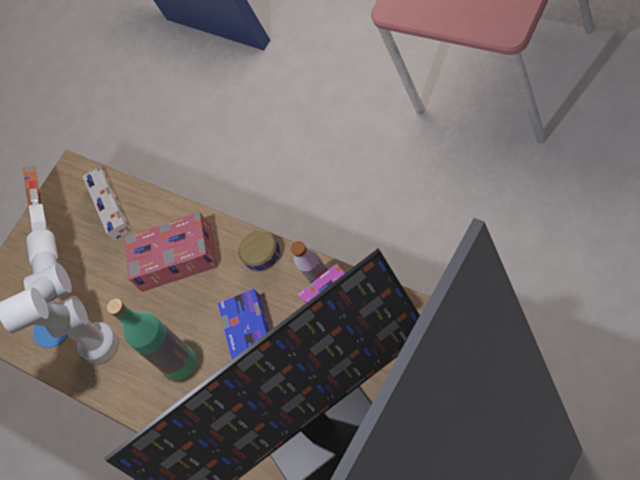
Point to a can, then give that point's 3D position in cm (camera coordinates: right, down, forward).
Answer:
[259,250], at (-12.8, 2.2, 255.1)

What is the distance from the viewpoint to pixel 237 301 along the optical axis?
8.228 feet

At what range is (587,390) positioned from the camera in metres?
3.012

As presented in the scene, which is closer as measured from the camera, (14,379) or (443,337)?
(443,337)

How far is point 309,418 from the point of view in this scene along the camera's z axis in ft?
7.338

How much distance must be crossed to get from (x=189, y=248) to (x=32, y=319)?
429 millimetres

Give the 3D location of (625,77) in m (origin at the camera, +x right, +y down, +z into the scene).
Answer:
(0.856, -0.455, 3.382)

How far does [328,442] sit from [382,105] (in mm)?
1506

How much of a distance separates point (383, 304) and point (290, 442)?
420 mm

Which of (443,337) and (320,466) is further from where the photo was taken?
(320,466)

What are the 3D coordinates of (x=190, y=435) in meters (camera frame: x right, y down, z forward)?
(-0.219, 0.331, 2.045)

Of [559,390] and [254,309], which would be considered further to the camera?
[559,390]

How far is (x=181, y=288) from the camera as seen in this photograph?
2.613m

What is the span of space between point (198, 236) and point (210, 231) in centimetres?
6.7

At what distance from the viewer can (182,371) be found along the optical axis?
2.485 meters

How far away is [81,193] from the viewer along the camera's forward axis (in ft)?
9.258

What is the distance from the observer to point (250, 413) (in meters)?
2.104

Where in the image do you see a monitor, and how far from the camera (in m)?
(284, 389), 2.112 m

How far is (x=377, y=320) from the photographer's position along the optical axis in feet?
6.966
